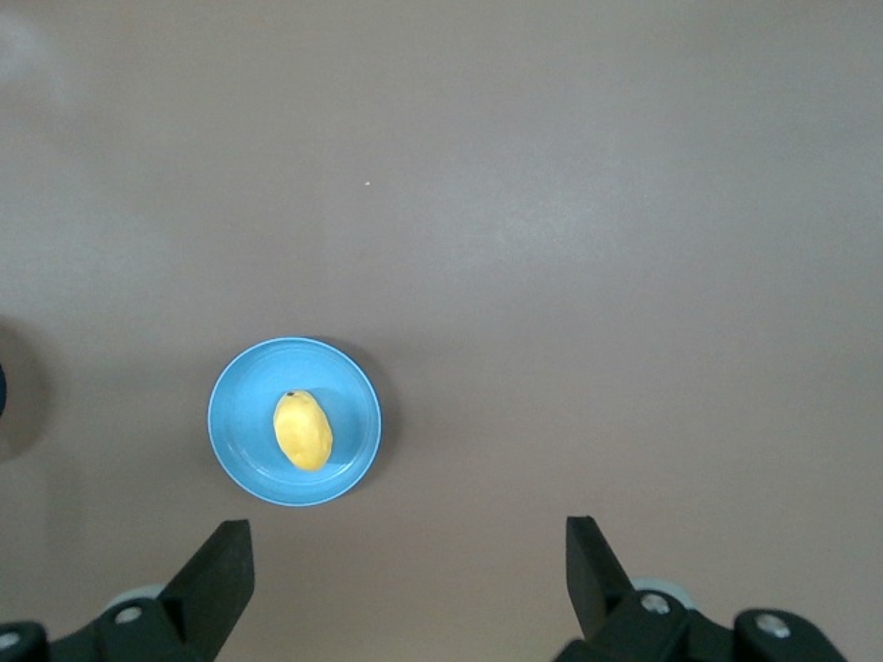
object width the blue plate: 0.196 m
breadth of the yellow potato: 0.057 m
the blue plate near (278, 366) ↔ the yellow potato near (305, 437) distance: 0.096 m
